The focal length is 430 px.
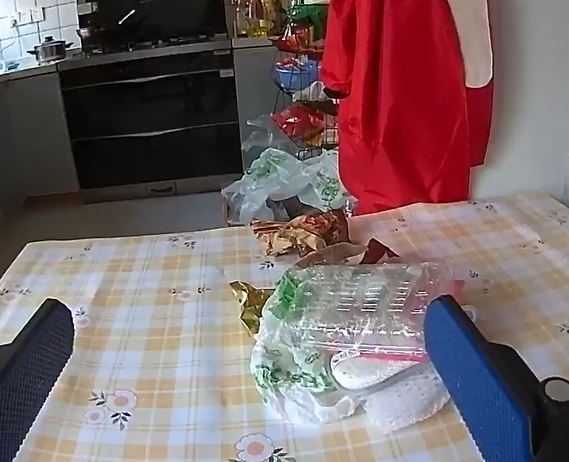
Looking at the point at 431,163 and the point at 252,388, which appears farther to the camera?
the point at 431,163

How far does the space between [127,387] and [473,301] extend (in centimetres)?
49.9

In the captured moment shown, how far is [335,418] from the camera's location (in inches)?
17.21

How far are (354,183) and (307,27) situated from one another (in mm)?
723

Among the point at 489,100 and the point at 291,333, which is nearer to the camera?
the point at 291,333

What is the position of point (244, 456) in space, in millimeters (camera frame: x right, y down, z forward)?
(-36, 237, 408)

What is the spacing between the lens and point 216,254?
2.547 feet

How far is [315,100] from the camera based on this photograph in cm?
158.3

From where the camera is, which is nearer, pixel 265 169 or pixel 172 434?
pixel 172 434

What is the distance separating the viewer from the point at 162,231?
191.4 cm

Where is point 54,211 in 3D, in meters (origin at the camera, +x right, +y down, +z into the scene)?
(-1.225, -0.080, 2.087)

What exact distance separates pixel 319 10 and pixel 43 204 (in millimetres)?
1771

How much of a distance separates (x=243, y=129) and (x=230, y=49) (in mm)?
405

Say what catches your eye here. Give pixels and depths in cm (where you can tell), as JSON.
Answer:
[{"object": "checked table", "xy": [143, 313], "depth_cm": 62.3}, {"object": "clear plastic clamshell box", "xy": [361, 299]}, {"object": "green-printed plastic bag", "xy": [283, 363], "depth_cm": 47.1}, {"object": "red apron", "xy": [396, 46], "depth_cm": 73.4}]

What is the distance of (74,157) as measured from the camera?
6.844 ft

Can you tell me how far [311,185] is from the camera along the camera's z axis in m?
1.479

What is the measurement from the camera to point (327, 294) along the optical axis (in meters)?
0.481

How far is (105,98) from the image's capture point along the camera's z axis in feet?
6.490
